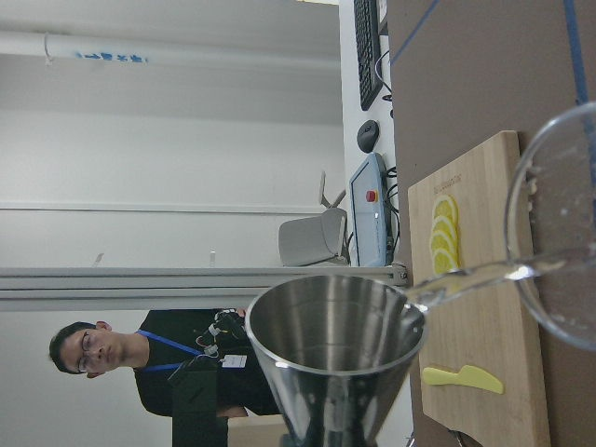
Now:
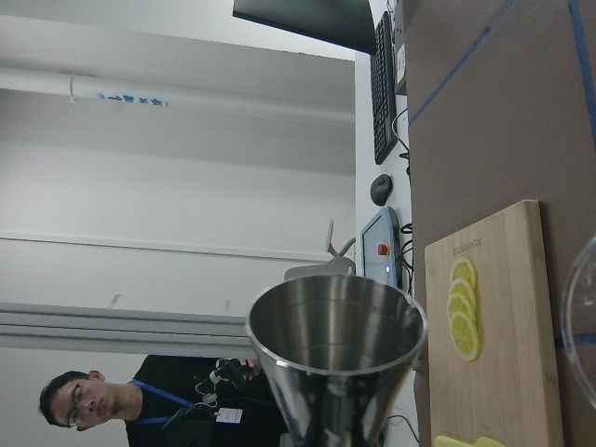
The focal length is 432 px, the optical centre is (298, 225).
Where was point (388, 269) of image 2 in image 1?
[377, 215]
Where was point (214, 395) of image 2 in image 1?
[215, 346]
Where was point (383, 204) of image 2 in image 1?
[370, 151]
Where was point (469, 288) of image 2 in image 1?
[450, 224]
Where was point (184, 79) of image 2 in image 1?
[163, 32]
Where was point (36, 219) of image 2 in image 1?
[24, 186]
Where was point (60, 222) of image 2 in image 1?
[48, 188]
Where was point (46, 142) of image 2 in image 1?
[25, 107]
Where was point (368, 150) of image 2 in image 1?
[354, 97]
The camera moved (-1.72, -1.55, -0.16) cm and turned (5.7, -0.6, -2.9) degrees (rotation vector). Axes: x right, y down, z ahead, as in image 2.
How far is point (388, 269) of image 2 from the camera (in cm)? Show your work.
In image 1: (377, 215)
Lens distortion: small
Without the rotation = (377, 215) rotated by (-5.7, 0.6, 2.9) degrees = (381, 262)
Disparity in x = 381 - 388 = -7 px, too small to triangulate
Depth by eye ≈ 106.9 cm
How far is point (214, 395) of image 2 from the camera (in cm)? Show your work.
In image 1: (215, 346)
Lens distortion: small
Without the rotation = (215, 346) rotated by (-5.7, 0.6, 2.9) degrees = (210, 389)
Disparity in y = 389 - 395 = -6 px, too small to triangulate
Depth by eye ≈ 124.0 cm
